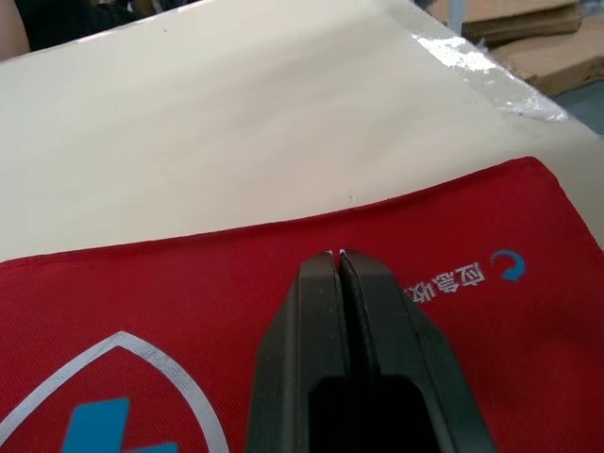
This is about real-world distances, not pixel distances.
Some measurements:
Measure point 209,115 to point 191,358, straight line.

157 mm

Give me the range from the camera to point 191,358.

103 mm

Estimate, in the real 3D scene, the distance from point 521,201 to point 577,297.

33 mm

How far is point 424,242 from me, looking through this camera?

111 mm

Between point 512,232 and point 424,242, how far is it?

26 mm

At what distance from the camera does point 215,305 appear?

112 mm

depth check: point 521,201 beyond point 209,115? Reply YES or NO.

NO

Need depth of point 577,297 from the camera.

95 mm

